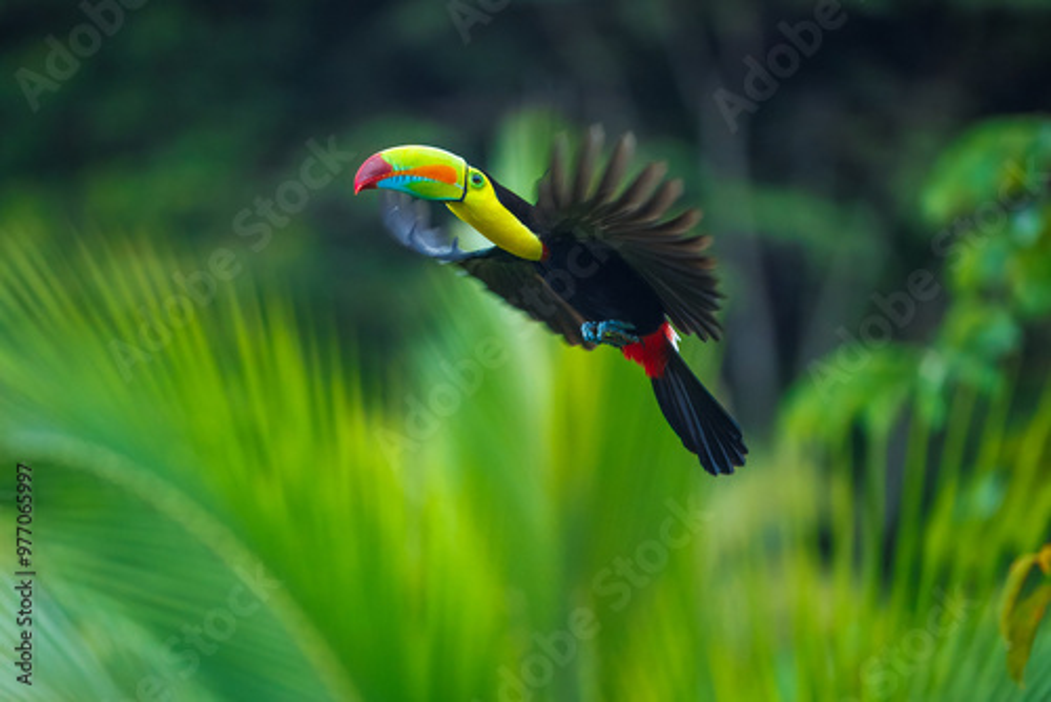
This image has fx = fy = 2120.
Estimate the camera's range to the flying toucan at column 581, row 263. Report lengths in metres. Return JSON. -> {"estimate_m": 2.02}
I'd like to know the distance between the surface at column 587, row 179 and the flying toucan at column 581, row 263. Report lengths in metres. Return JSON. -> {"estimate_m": 0.08}
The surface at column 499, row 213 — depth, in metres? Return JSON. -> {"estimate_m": 1.99}
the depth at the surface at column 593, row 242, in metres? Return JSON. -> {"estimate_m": 2.02}
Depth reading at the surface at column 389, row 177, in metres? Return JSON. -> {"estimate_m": 1.99}
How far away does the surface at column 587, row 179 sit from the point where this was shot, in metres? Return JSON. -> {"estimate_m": 2.00}
